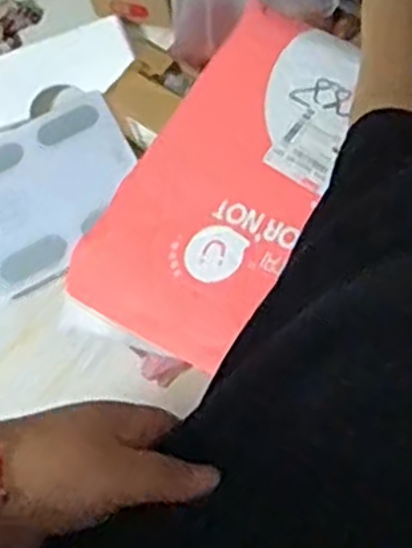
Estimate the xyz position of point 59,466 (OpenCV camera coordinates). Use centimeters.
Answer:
(-6.5, 8.5, 39.7)

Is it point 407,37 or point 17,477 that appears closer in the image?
point 17,477

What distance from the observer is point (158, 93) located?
114.3cm

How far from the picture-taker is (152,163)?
36.07 inches

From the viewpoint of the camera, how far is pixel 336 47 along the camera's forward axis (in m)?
0.904

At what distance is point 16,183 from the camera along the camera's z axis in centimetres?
123.0

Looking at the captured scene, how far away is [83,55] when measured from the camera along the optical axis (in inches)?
51.39

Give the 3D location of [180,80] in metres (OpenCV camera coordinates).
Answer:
(-0.037, -0.271, 1.138)

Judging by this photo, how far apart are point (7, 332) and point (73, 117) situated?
0.335 meters

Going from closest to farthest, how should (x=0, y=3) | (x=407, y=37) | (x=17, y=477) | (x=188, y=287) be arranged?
1. (x=17, y=477)
2. (x=407, y=37)
3. (x=188, y=287)
4. (x=0, y=3)

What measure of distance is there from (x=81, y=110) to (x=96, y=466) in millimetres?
926

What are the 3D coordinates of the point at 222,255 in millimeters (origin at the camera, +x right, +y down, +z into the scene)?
(17, -20, 843)

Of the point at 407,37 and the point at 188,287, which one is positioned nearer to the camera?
the point at 407,37

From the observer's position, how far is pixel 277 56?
2.979ft

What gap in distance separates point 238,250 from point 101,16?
0.662 metres

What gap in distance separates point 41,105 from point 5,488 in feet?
3.181

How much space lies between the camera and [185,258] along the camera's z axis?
85.1 cm

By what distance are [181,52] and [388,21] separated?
478 mm

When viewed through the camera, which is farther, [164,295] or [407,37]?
[164,295]

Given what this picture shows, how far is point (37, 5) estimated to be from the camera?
1.397 m

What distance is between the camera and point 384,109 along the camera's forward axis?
27.58 inches

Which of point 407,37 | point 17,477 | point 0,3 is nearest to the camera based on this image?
point 17,477

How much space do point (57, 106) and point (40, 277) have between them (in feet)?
0.917
